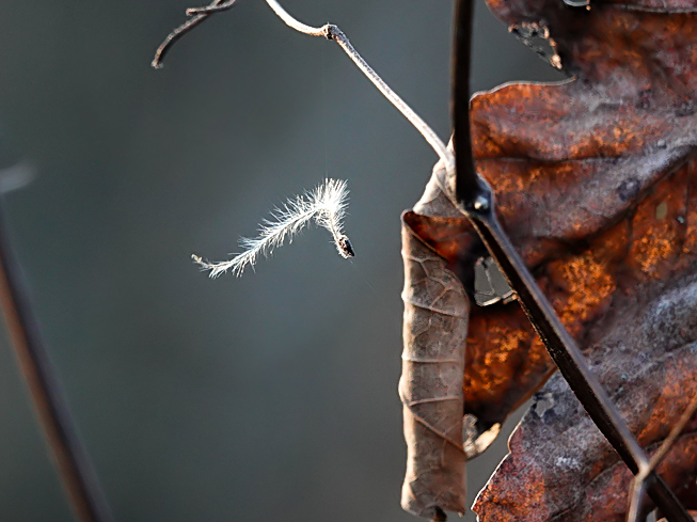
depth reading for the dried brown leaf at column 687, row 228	0.112 metres
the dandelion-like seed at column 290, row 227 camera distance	0.113 metres
